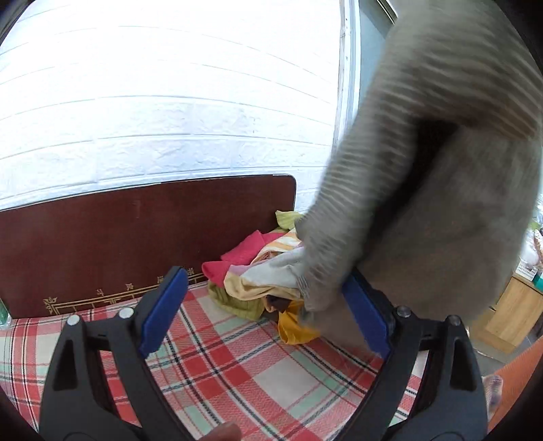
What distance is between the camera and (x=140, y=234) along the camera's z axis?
0.350m

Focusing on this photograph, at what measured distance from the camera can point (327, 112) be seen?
63.8 centimetres

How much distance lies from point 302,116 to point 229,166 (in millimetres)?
290

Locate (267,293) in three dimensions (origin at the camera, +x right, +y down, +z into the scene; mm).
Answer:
(4, 125, 335)

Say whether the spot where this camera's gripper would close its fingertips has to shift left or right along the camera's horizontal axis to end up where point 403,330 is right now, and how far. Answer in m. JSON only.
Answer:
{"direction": "right", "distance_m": 0.052}

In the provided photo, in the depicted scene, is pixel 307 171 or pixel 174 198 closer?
pixel 174 198

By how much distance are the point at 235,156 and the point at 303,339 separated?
40.6cm

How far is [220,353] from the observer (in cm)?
29.8

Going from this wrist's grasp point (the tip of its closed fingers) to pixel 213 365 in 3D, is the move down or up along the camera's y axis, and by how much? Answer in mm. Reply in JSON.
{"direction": "down", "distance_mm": 204}

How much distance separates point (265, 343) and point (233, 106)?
1.606ft

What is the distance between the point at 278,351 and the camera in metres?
0.315

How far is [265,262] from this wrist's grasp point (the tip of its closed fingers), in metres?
0.253

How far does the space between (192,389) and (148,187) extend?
0.347 m

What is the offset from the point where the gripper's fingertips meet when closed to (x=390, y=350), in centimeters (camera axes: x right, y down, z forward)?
(4.4, 1.2, -7.7)

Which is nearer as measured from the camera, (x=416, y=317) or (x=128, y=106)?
(x=416, y=317)

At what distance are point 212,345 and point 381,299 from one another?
331mm

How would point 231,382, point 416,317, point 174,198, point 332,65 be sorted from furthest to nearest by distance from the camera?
point 332,65
point 174,198
point 231,382
point 416,317

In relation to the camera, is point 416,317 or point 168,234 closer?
point 416,317

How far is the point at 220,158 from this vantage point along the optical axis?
1.441 ft

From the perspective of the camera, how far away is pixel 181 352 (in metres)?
0.280

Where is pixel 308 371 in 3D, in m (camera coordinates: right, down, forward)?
(0.072, 0.255, 0.275)

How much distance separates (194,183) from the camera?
1.292 feet

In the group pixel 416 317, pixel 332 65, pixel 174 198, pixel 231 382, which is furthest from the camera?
pixel 332 65

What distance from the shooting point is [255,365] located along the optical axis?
28.5 cm

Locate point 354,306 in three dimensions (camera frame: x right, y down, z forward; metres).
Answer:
(0.044, 0.043, 0.090)

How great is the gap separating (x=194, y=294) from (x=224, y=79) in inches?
18.72

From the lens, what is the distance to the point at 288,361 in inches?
11.60
